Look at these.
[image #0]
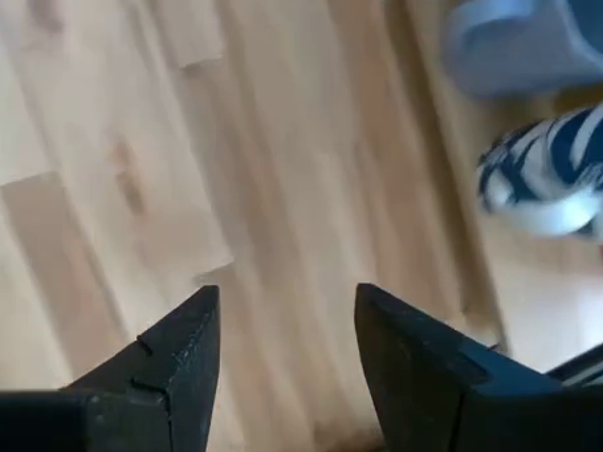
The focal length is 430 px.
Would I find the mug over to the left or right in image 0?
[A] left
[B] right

B

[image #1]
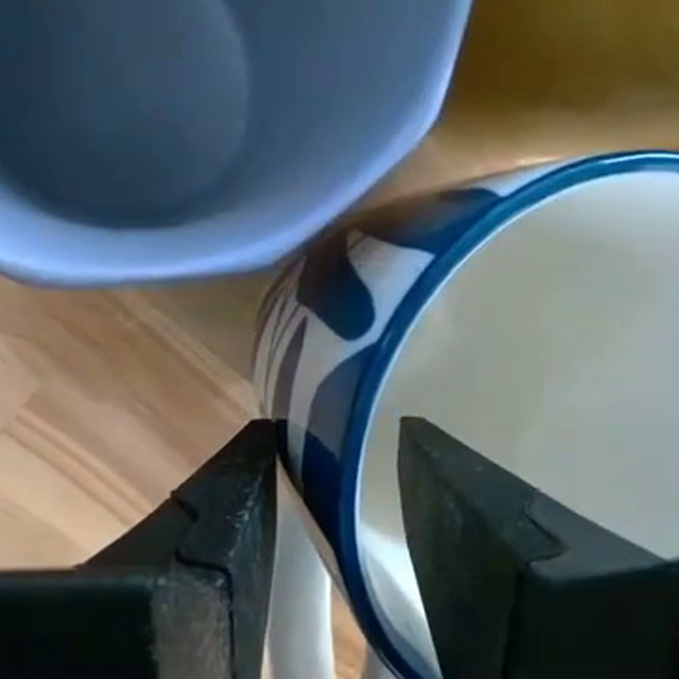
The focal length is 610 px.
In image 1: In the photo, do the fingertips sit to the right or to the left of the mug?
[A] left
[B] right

B

